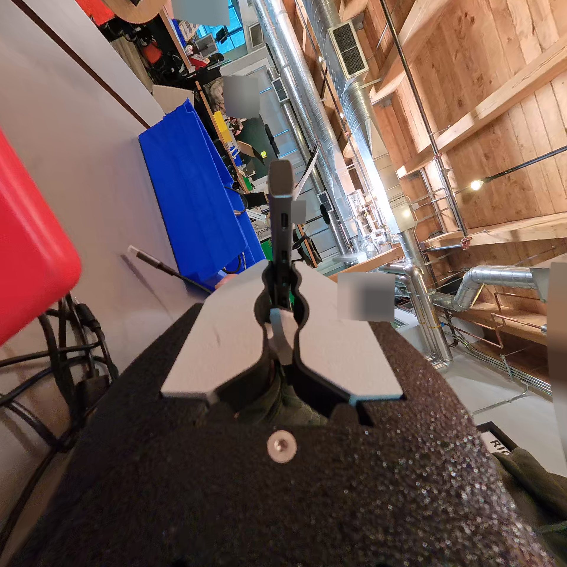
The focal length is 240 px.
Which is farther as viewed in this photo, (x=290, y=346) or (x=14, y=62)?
(x=14, y=62)

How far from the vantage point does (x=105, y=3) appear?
9.02 inches

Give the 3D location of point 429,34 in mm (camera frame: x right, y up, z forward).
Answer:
(1702, 2900, 2773)

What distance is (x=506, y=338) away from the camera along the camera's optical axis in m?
3.244

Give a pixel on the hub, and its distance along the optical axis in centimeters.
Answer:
(279, 214), 9.1 centimeters

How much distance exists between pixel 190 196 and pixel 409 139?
4638 millimetres

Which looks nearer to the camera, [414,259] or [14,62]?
[14,62]

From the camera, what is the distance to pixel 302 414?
297 millimetres

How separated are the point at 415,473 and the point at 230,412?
0.041 m

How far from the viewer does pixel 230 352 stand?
0.074 m

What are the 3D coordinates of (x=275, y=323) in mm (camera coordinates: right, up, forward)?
(-5, -23, 139)

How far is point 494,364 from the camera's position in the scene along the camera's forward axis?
3263 millimetres

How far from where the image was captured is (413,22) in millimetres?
2527

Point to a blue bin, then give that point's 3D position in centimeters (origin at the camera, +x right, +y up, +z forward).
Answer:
(196, 208), at (-12.3, 10.6, 33.7)

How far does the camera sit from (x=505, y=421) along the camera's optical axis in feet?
8.530

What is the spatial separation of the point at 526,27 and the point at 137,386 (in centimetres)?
354.1

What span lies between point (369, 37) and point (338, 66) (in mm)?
1101

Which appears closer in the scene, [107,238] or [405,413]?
[405,413]

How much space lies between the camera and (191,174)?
35.0 cm

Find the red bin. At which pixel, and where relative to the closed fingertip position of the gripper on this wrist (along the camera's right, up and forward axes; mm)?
[27,230], offset (-45, -1, -101)
